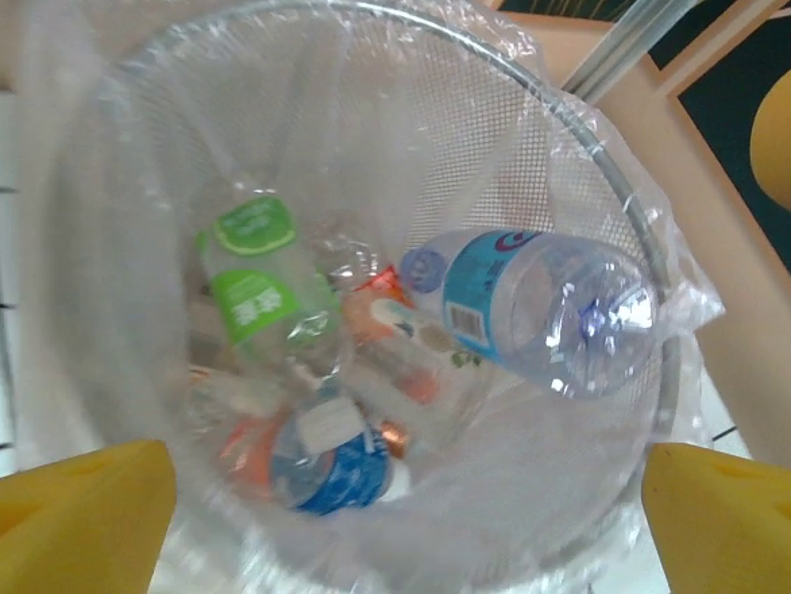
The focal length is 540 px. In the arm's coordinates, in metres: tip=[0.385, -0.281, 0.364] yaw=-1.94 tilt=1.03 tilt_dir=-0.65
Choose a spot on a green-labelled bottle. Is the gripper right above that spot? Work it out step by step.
Green-labelled bottle: at (262, 290)
Going straight down, the gripper lands at: (305, 504)
Offset right in the image ≈ -0.006 m
Offset up in the image ≈ 0.110 m
Image right, in the arm's axes = (cos(yaw), sin(yaw)) = (cos(-1.94), sin(-1.94)) = (-0.361, -0.933)
Image up, in the arm's axes = (-sin(yaw), cos(yaw)) = (0.933, -0.361)
Move = offset right × image right + offset up × image up = -0.006 × (-0.361, -0.933) + 0.110 × (0.933, -0.361) = (0.105, -0.034) m
Target = tip + move = (0.385, -0.281) + (0.105, -0.034) = (0.490, -0.315) m
Distance to move = √(0.105² + (-0.034)²) = 0.110 m
Lined up (within 0.02 m)? 0.110 ≥ 0.02, so no
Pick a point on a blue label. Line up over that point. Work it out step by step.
Blue label: at (474, 286)
Going straight down, the gripper lands at: (305, 504)
Offset right in the image ≈ 0.085 m
Offset up in the image ≈ 0.104 m
Image right, in the arm's axes = (cos(yaw), sin(yaw)) = (cos(-1.94), sin(-1.94)) = (-0.361, -0.933)
Image up, in the arm's axes = (-sin(yaw), cos(yaw)) = (0.933, -0.361)
Move = offset right × image right + offset up × image up = 0.085 × (-0.361, -0.933) + 0.104 × (0.933, -0.361) = (0.066, -0.117) m
Target = tip + move = (0.385, -0.281) + (0.066, -0.117) = (0.451, -0.398) m
Distance to move = √(0.066² + (-0.117)²) = 0.134 m
Lined up before moving (within 0.02 m)? 0.134 ≥ 0.02, so no
